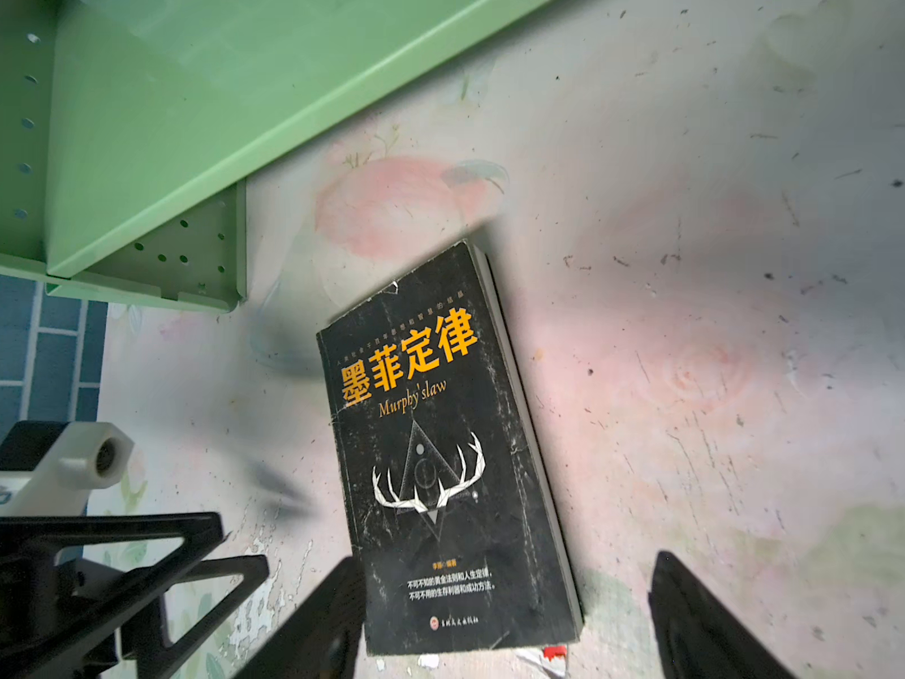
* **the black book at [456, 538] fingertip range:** 141 mm
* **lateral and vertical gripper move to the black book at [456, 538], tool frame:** left: 24 mm / down: 103 mm
